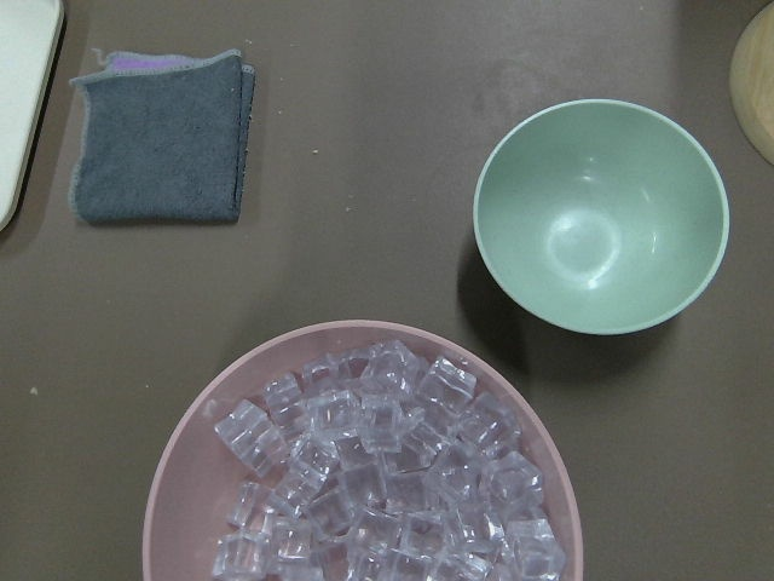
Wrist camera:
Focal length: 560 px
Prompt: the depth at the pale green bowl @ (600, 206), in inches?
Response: 14.1

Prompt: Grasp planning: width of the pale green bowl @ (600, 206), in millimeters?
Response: 134

